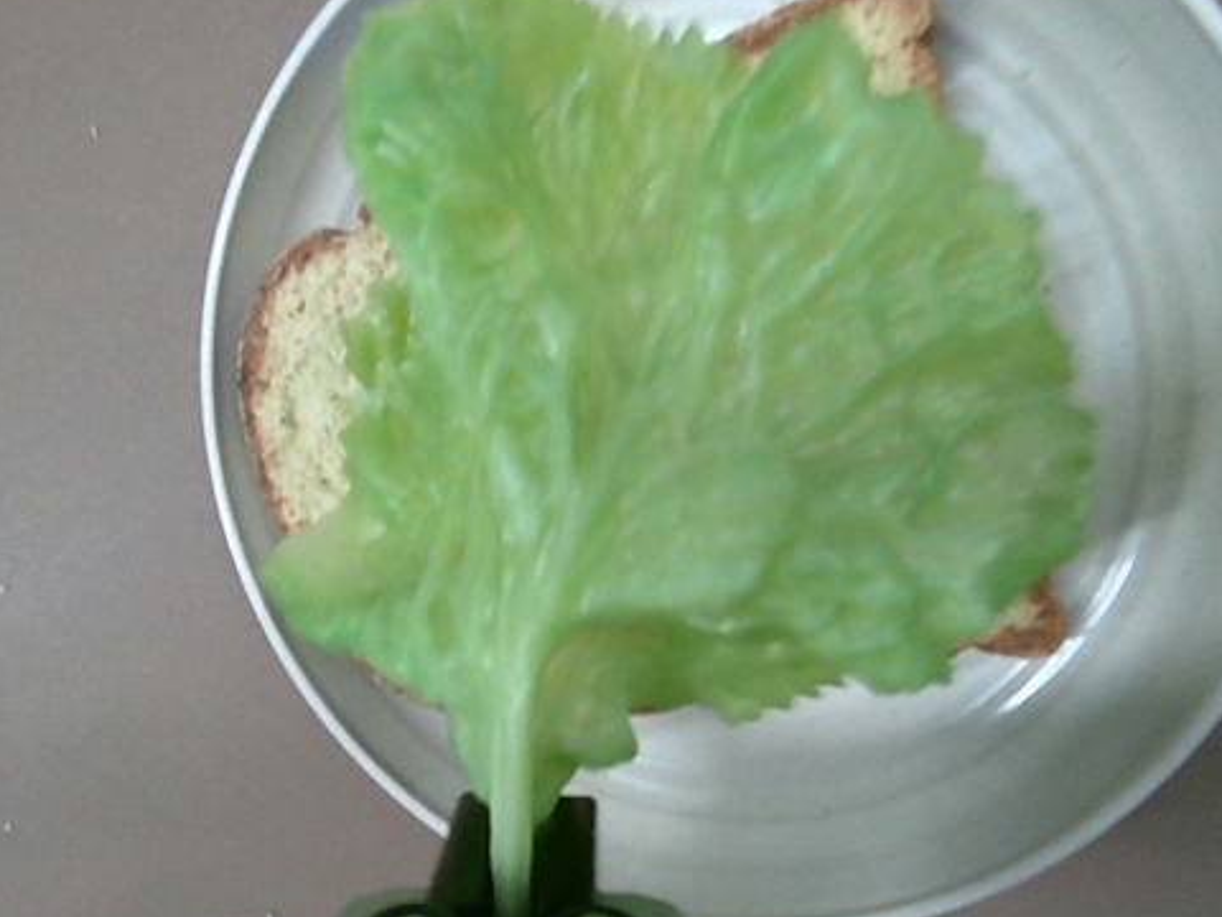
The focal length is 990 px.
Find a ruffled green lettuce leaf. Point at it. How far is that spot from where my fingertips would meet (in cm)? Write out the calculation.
Where the fingertips would meet: pixel (532, 857), depth ≈ 16.4 cm
Ruffled green lettuce leaf: pixel (678, 393), depth ≈ 11.9 cm
Forward = object depth - fingertip depth = 11.9 - 16.4 = -4.5 cm
Right of the fingertips ≈ 2.1 cm
Down from the fingertips ≈ -7.2 cm
Distance = √(forward² + right² + down²) = √((-4.5)² + 2.1² + (-7.2)²) = 8.7 cm
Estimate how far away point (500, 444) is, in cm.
11.9
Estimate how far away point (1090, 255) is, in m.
0.17
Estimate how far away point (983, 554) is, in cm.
12.4
